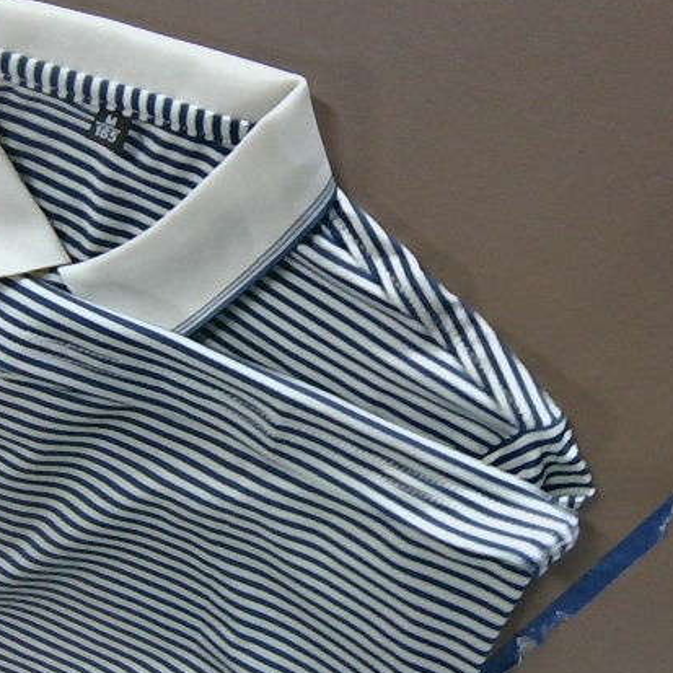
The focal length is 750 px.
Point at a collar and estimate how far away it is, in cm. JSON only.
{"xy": [173, 274], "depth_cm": 27.8}
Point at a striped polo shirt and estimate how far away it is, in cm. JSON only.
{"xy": [235, 481], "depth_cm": 29.8}
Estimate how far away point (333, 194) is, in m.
0.275
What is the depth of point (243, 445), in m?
0.293
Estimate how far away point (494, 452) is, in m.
0.283
